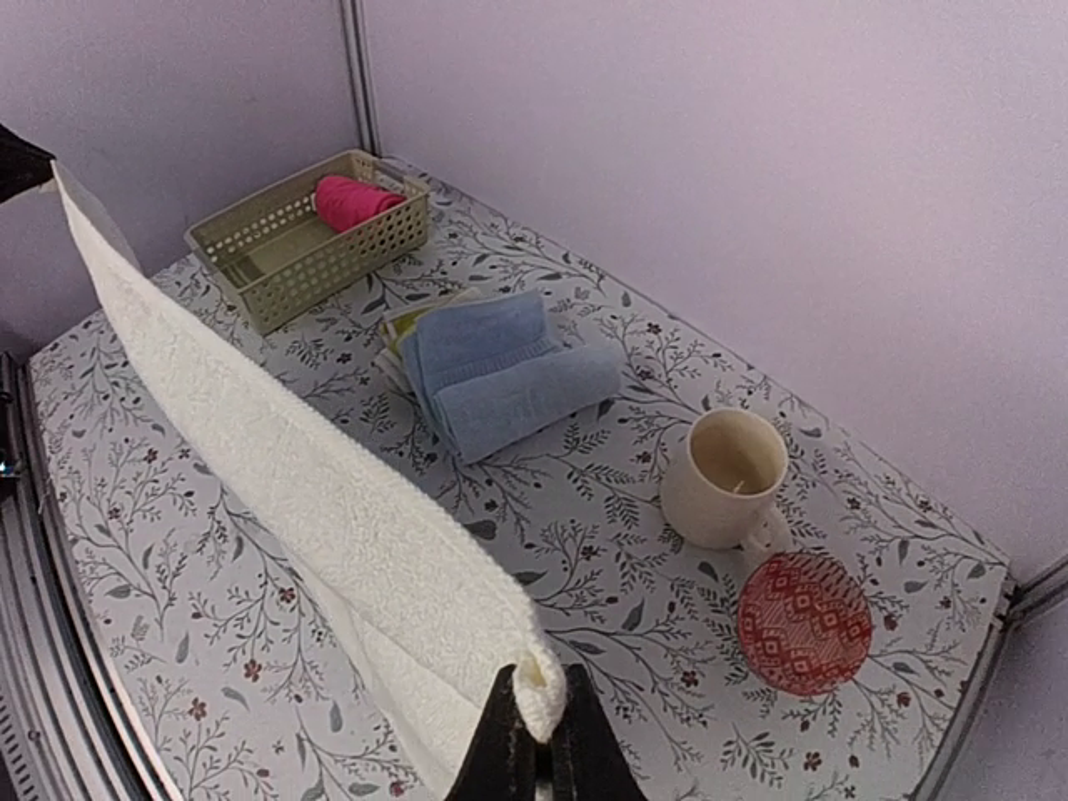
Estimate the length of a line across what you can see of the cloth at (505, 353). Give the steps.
Actual span ~ 13.8 cm
Edge pixels: (481, 302), (541, 427)
Span in pixels = sqrt((541 - 481)**2 + (427 - 302)**2) = 139 px
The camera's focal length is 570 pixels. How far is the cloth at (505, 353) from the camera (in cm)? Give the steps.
Depth = focal length * actual span / span in pixels = 570 * 13.8 / 139 = 56.6 cm
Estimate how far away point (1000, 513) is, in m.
0.441
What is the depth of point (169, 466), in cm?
51.5
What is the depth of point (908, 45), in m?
0.307
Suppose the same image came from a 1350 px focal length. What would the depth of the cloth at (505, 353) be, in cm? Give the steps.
Depth = focal length * actual span / span in pixels = 1350 * 13.8 / 139 = 134.0 cm
